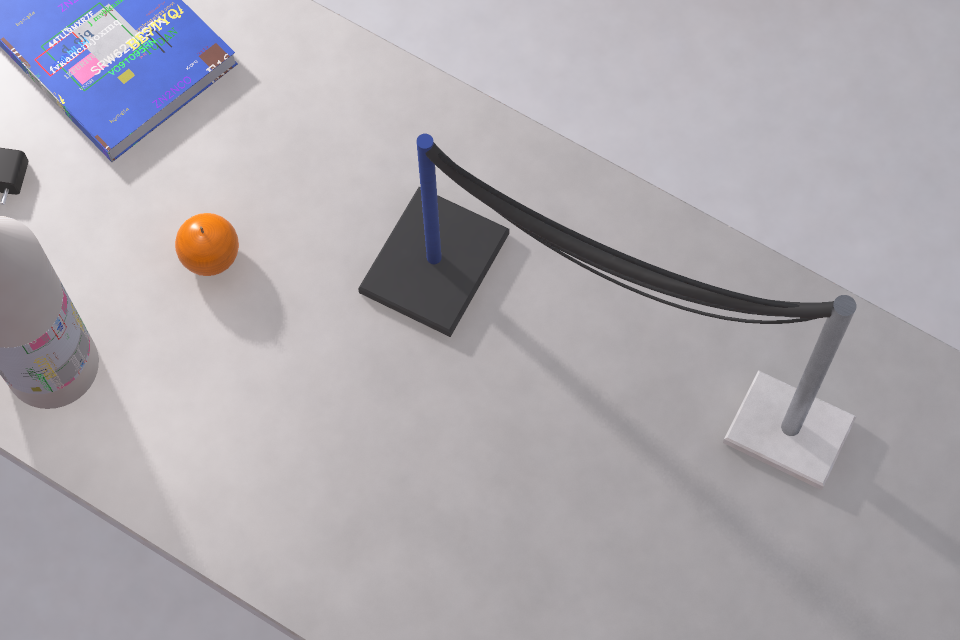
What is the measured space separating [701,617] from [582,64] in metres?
1.126

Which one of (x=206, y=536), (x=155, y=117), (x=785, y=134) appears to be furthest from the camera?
(x=785, y=134)

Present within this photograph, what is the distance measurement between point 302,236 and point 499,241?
0.191 meters

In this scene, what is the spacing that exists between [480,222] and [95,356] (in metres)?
0.384

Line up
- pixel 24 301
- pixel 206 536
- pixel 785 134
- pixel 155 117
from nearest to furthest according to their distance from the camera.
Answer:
1. pixel 24 301
2. pixel 206 536
3. pixel 155 117
4. pixel 785 134

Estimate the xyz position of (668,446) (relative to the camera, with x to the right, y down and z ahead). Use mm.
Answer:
(173, 116, 1702)

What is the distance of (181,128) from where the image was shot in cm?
183.3

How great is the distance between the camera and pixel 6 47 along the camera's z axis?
1847 mm

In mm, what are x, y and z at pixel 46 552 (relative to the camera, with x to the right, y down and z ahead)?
(-544, 292, 2320)

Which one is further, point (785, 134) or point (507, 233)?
point (785, 134)

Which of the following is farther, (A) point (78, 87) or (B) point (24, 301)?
(A) point (78, 87)

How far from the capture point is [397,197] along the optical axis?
180.2 centimetres

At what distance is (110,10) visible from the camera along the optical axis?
1859mm

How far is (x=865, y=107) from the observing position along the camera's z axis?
8.363 feet

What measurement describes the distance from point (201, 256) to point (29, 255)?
0.242m

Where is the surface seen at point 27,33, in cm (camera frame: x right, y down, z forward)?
(-45.2, -28.6, 185.0)

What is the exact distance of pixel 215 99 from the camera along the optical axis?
1845 mm

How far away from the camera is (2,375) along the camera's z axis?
1669 mm

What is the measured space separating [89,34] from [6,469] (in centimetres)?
73.2

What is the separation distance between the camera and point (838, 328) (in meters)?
1.448

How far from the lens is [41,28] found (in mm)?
1852

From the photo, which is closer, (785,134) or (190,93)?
(190,93)

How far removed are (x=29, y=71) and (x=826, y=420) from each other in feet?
2.783
